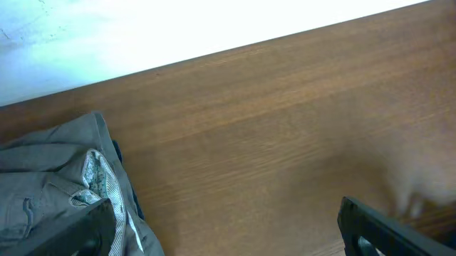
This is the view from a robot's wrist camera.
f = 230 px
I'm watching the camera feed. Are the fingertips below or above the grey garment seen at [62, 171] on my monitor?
Below

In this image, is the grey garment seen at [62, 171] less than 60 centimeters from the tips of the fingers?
Yes

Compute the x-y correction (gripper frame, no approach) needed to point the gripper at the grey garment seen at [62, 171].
21.5 centimeters to the left / 10.8 centimeters down

